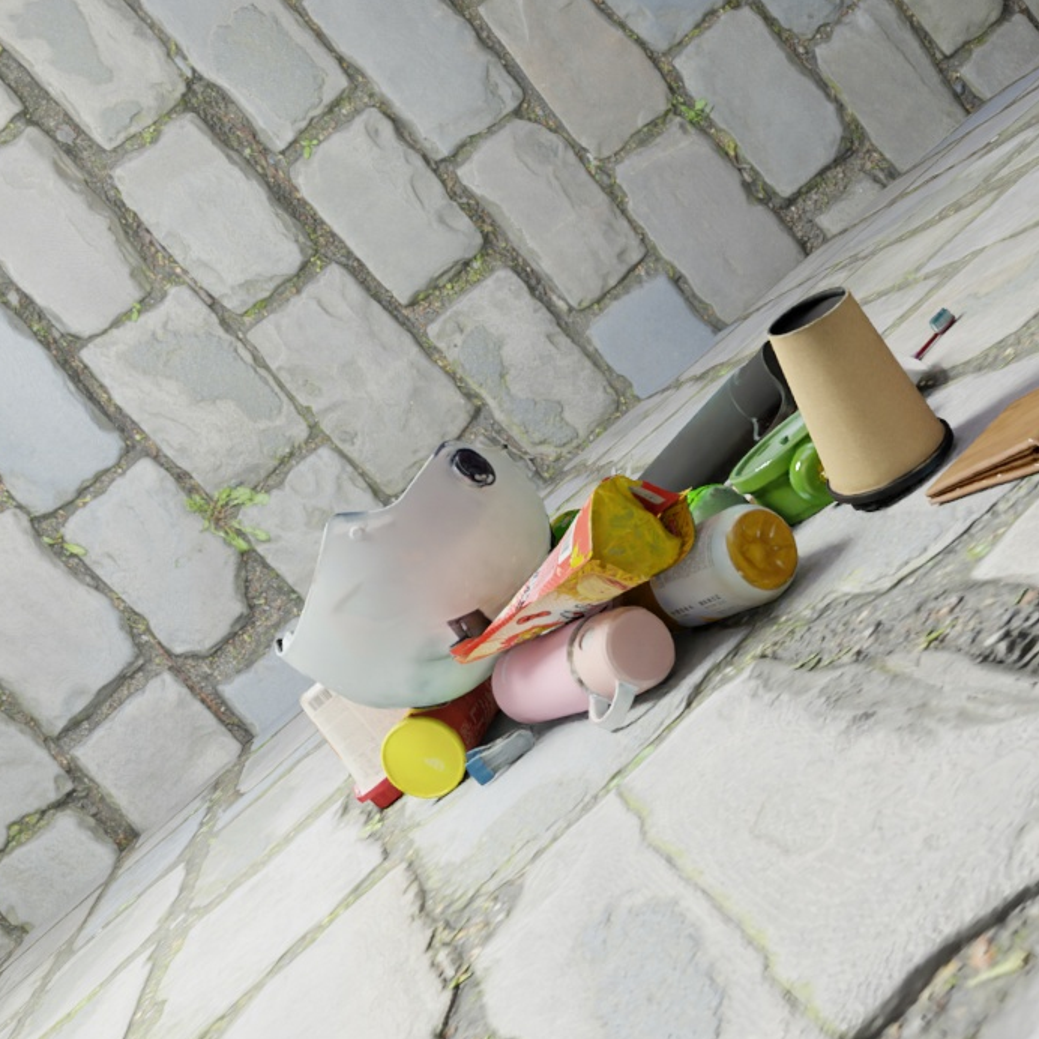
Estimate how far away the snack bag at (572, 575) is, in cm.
97.1
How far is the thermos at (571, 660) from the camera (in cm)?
100.0
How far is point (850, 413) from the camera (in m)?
0.875
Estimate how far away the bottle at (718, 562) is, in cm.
97.5
